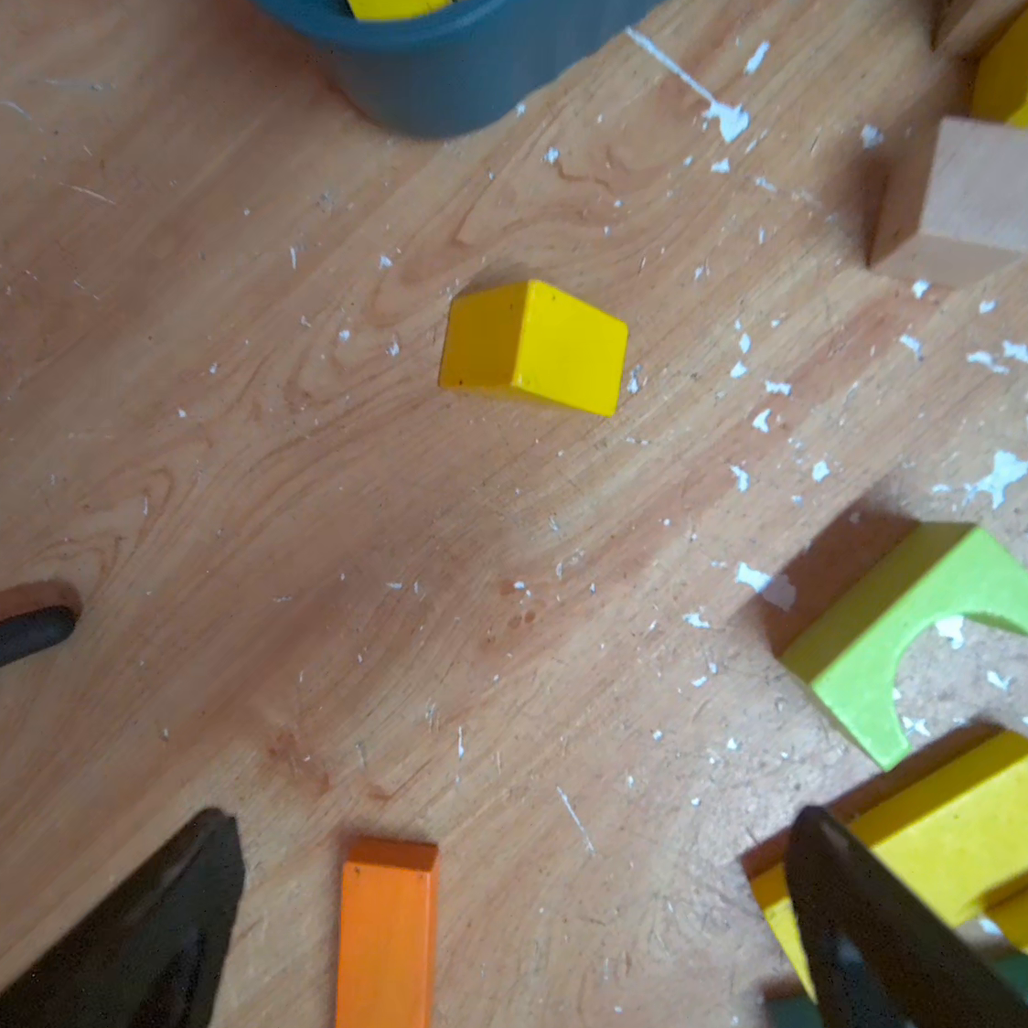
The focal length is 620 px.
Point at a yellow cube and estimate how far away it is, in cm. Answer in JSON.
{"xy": [532, 347], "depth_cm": 17.5}
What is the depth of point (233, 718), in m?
0.210
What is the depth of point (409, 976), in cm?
18.8
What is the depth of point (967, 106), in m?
0.189
